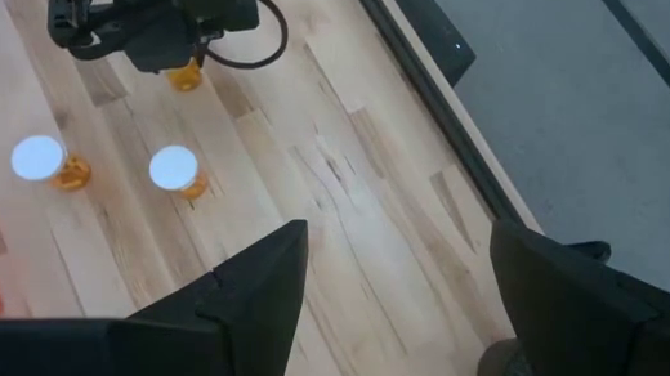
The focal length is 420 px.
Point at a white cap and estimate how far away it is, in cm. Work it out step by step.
Location: (174, 165)
Endpoints: (150, 168), (197, 168)
Apparent size = 197 − 150 = 47 px
True size ≈ 4.6 cm
Depth = focal length × true size ÷ apparent size = 420 × 4.6 ÷ 47 = 41.1 cm
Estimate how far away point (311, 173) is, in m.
0.50
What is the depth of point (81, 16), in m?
0.36
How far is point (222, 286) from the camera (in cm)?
6.8
